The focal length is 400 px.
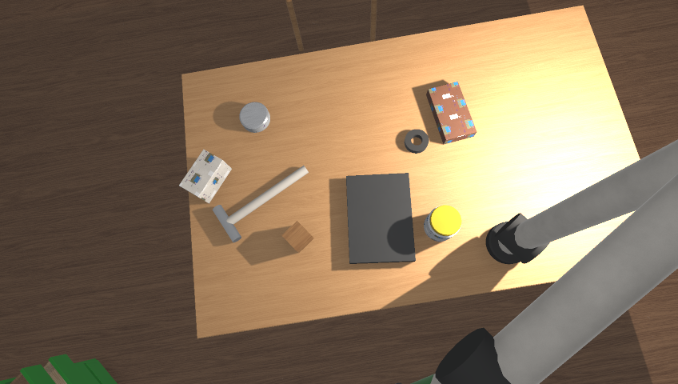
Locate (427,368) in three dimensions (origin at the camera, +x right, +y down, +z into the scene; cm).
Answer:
(37.6, 75.1, 169.6)

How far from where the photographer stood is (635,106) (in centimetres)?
193.0

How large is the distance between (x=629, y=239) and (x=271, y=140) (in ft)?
3.04

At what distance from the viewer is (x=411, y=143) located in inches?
43.81

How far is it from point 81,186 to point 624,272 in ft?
7.38

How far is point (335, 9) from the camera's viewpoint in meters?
2.17

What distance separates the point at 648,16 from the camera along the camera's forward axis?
2.04 m

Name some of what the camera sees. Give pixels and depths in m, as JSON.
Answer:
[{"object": "hammer", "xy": [254, 204], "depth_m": 1.090}, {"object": "box", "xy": [380, 218], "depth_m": 1.057}]

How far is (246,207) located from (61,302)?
1383 millimetres

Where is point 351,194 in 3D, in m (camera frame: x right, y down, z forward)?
(0.034, 0.005, 1.078)

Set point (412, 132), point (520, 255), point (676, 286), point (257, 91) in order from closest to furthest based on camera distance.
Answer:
point (520, 255), point (412, 132), point (257, 91), point (676, 286)

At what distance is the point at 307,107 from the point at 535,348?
3.012 ft

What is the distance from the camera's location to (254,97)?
3.935 feet

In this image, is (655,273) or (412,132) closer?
(655,273)

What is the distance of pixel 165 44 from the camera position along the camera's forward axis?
2.18 m

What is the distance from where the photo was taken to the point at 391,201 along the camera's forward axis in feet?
3.50

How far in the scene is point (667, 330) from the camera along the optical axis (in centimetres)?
167.7
